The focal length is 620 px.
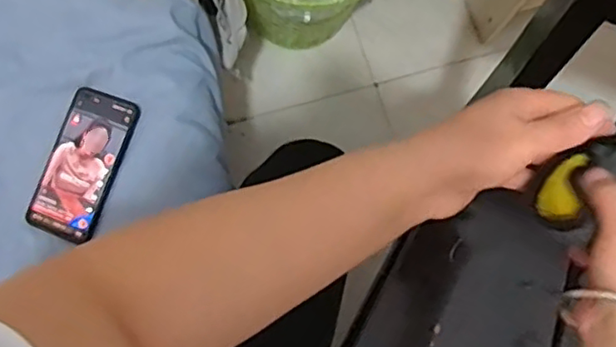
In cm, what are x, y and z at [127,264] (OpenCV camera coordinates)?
(-9.0, 4.5, 30.1)

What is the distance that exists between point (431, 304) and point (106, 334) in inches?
15.87

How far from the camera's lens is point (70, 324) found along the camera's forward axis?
0.934ft

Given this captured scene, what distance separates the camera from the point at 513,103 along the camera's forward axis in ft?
1.270

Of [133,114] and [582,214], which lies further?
[133,114]

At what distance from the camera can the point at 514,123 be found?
377 millimetres

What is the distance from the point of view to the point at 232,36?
2.531 ft

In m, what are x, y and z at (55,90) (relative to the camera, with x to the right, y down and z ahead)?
(-0.269, -0.088, 0.631)

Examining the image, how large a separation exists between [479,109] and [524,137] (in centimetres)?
3.1

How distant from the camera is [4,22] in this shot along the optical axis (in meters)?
0.642

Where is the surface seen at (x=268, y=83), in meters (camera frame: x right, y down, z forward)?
(-0.074, -0.162, 1.107)

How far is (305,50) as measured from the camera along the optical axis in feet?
3.687

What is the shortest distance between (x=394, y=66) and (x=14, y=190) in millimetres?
759

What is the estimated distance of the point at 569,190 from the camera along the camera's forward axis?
41.5 centimetres

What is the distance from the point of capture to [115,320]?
0.301m

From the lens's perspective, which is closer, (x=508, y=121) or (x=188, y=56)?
(x=508, y=121)

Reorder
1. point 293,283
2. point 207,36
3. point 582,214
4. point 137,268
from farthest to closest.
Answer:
point 207,36 → point 582,214 → point 293,283 → point 137,268

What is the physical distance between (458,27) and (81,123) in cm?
78.0

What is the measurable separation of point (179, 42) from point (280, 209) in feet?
1.225

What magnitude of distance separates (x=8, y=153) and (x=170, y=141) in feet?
0.568

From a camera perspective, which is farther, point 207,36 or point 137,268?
point 207,36

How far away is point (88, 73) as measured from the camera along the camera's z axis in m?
0.630

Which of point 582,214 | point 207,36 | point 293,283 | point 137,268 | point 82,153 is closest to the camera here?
point 137,268
